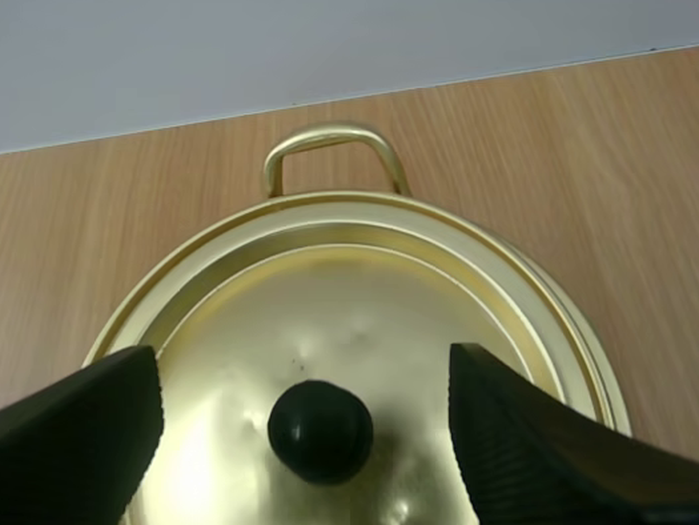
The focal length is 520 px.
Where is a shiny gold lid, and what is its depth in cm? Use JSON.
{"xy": [377, 303], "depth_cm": 17.6}
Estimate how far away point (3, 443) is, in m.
0.070
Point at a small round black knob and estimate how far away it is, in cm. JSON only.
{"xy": [320, 431], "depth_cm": 13.6}
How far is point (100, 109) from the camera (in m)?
0.307
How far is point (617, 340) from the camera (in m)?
0.225
